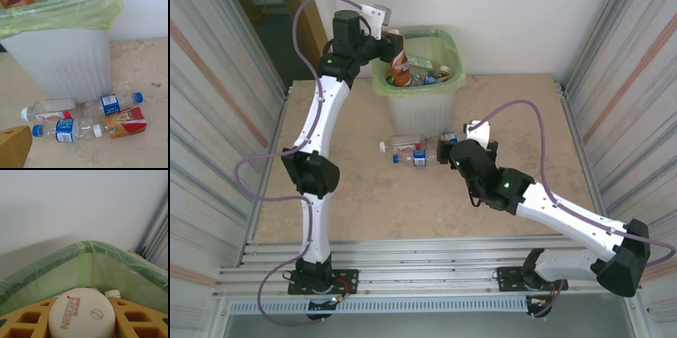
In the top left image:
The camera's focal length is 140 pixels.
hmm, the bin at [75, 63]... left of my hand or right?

Going by the photo, left.

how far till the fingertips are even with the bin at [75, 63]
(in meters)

About 0.206 m.

